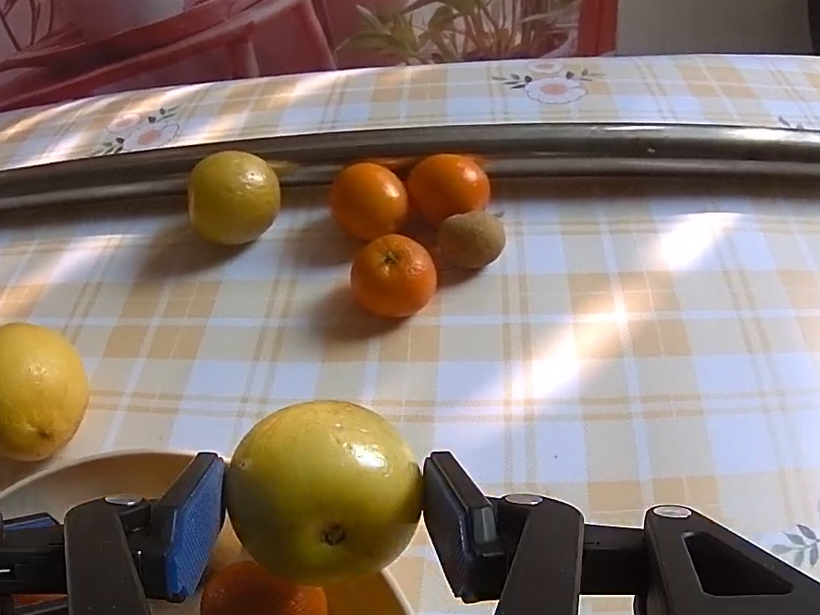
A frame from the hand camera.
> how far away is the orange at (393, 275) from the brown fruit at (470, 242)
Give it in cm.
4.1 centimeters
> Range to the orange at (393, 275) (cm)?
28.1 centimeters
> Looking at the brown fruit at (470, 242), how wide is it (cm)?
3.0 centimeters
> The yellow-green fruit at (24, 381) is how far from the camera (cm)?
24.6 centimeters
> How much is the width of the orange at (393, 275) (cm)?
3.6 centimeters
